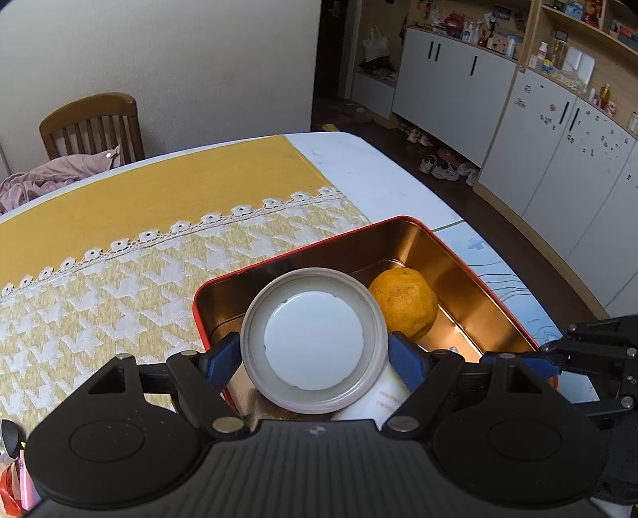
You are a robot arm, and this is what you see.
### How far is the spot at pixel <138, 401> from me, looking through this camera in cm? Just the number.
6.0

### What's nearer the camera in this picture, the spot at pixel <551, 270> or the spot at pixel <147, 246>?
spot at pixel <147, 246>

### Which one is more distant from the lens: the spot at pixel <434, 163> or the spot at pixel <172, 353>?
spot at pixel <434, 163>

### With the spot at pixel <299, 97> as zero, what's the depth of the spot at pixel <414, 172> in cm? Just the number.
81.5

